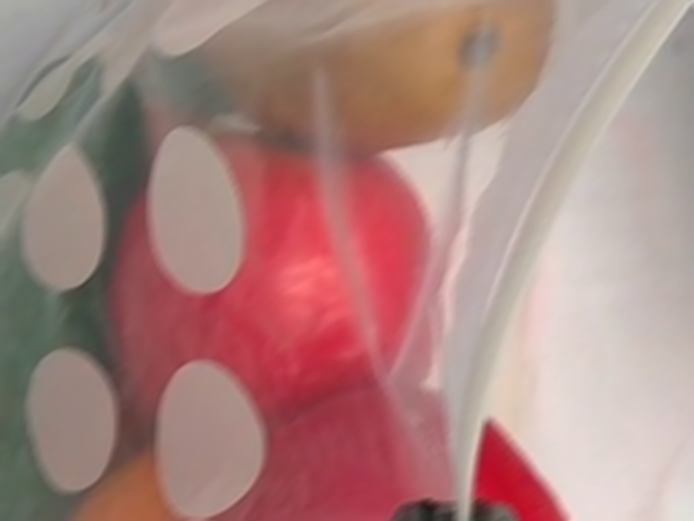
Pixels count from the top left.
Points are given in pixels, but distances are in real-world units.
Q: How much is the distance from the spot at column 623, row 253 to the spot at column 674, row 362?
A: 0.045 m
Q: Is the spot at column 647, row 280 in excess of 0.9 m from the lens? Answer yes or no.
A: no
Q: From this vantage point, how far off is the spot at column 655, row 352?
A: 0.411 m
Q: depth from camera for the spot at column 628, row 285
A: 0.409 m
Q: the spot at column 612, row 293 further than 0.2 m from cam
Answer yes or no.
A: yes
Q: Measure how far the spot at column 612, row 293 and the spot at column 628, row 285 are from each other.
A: 0.007 m
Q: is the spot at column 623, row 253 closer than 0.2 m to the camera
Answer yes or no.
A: no
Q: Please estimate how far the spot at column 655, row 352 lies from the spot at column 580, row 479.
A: 0.054 m
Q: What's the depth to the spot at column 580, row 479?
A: 0.400 m
